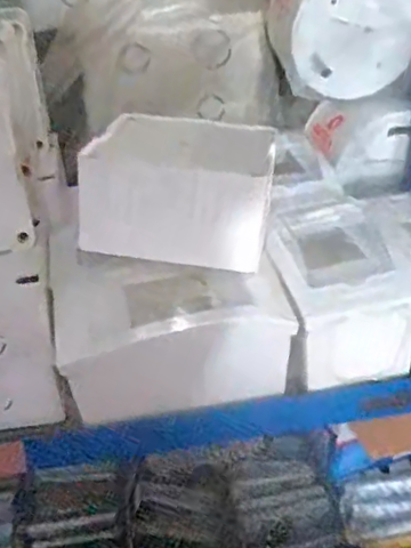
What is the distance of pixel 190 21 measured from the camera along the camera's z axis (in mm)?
539

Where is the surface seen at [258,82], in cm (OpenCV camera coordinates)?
(4.5, -16.5, 58.2)

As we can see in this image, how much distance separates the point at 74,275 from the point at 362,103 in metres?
0.265

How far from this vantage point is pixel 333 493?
2.793 feet

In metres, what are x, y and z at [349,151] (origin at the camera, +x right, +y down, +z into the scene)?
(0.108, -0.092, 0.506)

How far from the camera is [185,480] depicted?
87.6 centimetres

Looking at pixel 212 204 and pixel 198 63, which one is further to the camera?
pixel 198 63

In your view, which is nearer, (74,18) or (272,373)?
(272,373)

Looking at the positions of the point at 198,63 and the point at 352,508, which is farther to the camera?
the point at 352,508

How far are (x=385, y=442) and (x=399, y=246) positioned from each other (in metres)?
0.592

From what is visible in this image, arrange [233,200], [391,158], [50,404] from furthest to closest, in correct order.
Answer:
[391,158] → [50,404] → [233,200]

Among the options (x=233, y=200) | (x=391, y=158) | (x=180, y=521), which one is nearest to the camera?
(x=233, y=200)

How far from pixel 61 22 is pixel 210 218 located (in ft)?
1.006

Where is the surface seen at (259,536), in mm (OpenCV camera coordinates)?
(70, 337, 818)

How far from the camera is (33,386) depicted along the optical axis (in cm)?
36.3

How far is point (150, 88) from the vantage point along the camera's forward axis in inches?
22.10

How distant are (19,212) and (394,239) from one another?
0.734 ft

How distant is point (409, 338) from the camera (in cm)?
37.6

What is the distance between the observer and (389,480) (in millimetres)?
875

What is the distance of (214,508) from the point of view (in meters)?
0.852

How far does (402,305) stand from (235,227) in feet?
0.338

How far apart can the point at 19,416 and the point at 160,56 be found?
1.068ft

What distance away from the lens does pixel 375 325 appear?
14.24 inches
